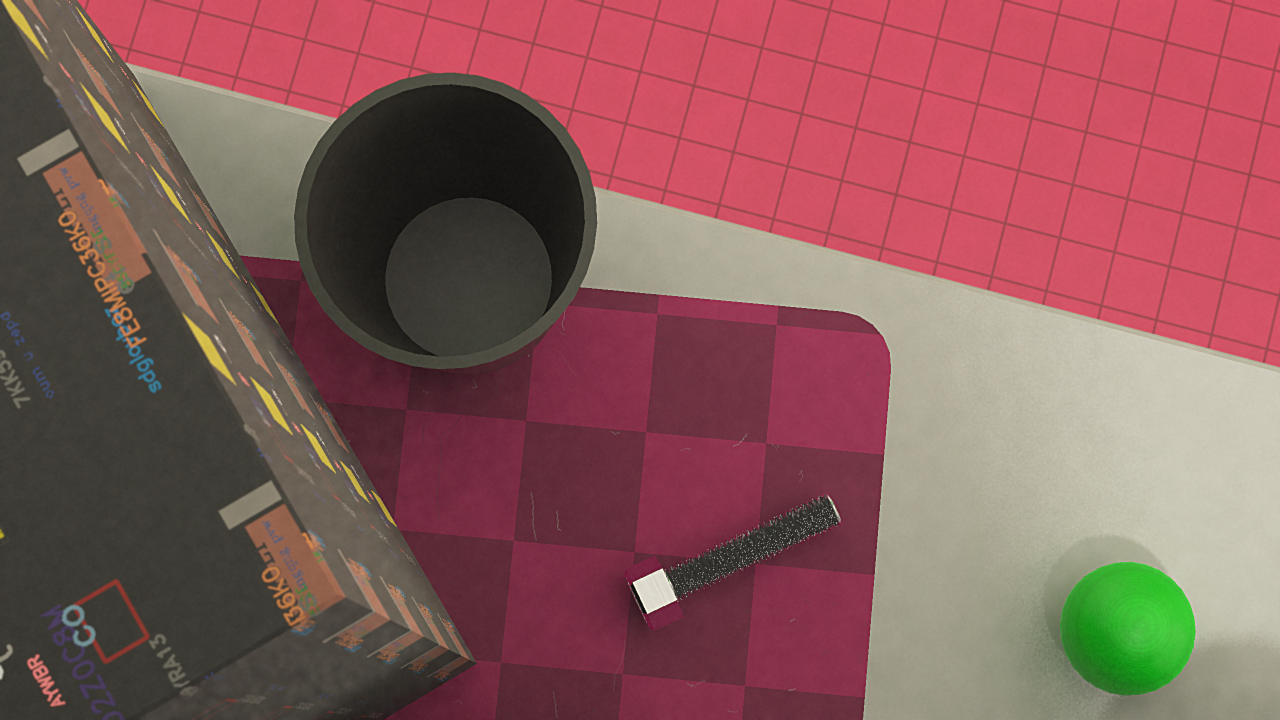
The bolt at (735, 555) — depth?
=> It's roughly 63.9 cm from the lens.
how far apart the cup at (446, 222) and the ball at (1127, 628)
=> They're about 21.1 cm apart.
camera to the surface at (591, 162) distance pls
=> That's 160.6 cm.
